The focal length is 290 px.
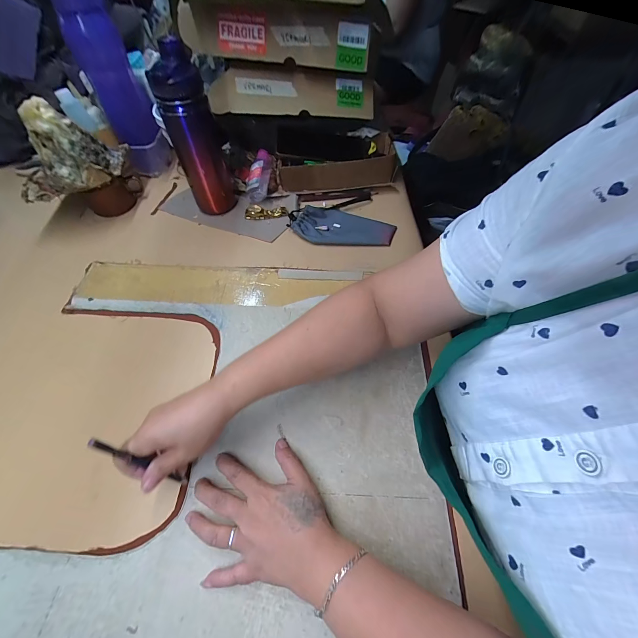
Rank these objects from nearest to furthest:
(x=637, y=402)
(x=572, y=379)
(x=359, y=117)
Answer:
(x=637, y=402) < (x=572, y=379) < (x=359, y=117)

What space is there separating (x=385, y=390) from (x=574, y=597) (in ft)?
0.769

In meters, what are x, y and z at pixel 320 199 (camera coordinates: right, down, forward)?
(0.004, -0.234, 0.576)

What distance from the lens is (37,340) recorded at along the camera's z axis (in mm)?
424

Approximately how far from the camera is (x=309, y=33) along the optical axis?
465mm

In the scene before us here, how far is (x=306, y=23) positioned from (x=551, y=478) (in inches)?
25.50

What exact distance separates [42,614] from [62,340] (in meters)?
0.306

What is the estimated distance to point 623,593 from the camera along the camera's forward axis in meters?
0.135

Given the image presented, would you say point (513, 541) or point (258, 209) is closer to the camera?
point (513, 541)

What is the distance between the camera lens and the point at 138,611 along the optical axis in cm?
26.3

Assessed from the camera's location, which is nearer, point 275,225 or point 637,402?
point 637,402

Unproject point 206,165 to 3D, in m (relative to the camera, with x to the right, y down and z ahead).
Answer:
(-0.187, -0.255, 0.487)

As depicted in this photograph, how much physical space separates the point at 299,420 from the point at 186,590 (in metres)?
0.182

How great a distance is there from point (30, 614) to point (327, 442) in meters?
0.303

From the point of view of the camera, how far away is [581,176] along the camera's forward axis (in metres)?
0.156

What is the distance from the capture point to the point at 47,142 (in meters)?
0.441

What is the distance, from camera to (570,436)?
16.8 cm

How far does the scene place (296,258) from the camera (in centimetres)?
49.2

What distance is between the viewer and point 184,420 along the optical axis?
0.263 m

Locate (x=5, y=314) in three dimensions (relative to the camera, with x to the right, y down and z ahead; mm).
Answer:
(-489, -7, 458)

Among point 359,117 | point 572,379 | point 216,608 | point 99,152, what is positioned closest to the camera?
point 572,379

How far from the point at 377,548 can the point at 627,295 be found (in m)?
0.294

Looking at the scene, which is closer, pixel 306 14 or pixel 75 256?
pixel 306 14
